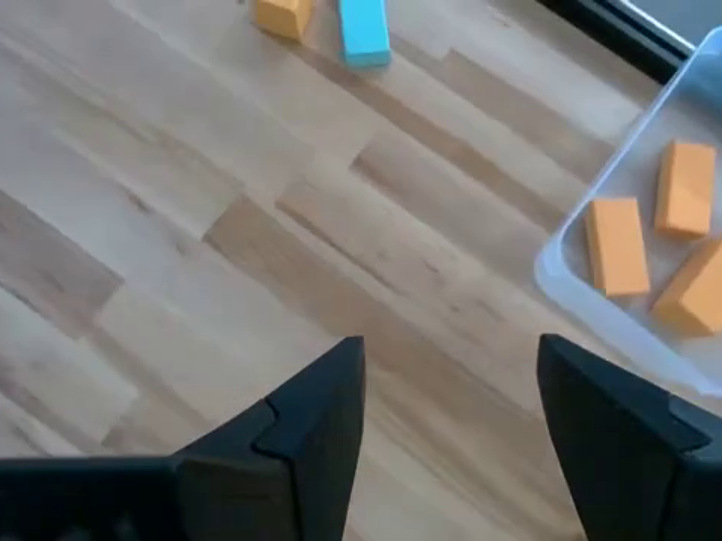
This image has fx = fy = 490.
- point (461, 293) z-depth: 30 centimetres.
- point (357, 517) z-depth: 28 centimetres.
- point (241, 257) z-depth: 31 centimetres.
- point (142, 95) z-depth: 33 centimetres.
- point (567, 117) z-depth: 32 centimetres.
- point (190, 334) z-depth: 30 centimetres.
